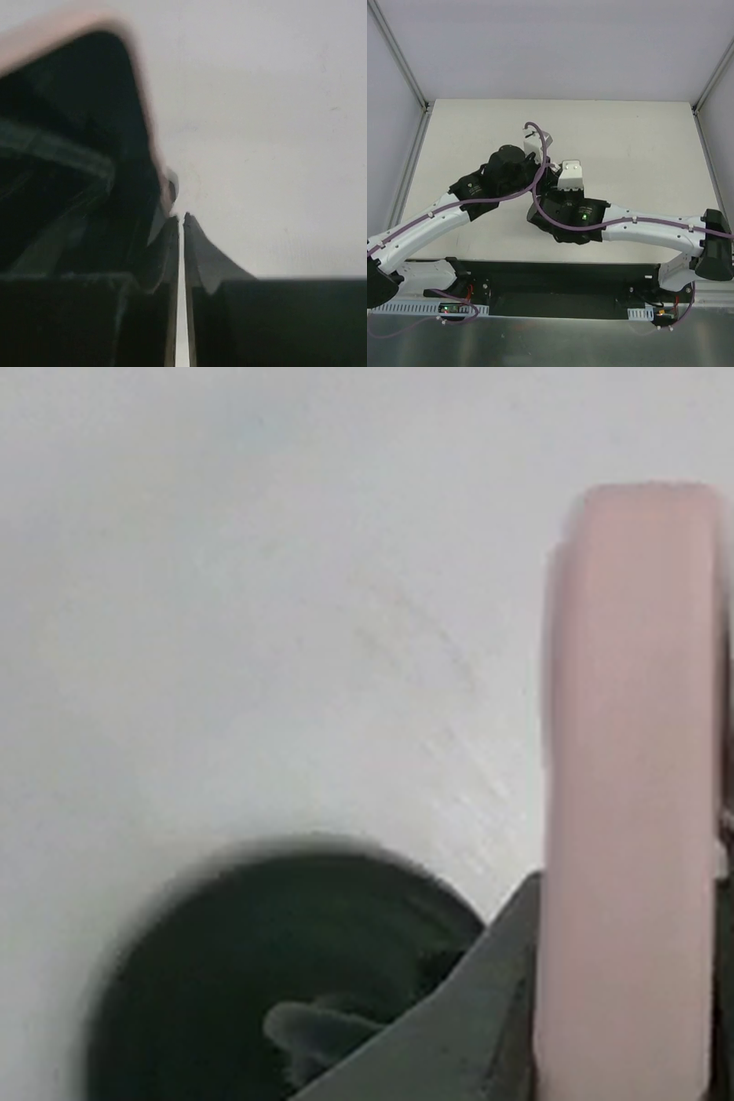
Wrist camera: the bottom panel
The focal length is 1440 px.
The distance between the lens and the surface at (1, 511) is 387 millimetres.
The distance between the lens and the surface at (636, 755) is 107 millimetres.
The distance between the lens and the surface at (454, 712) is 384 millimetres.
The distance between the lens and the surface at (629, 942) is 100 millimetres.
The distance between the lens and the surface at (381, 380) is 399 millimetres.
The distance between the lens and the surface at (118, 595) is 385 millimetres.
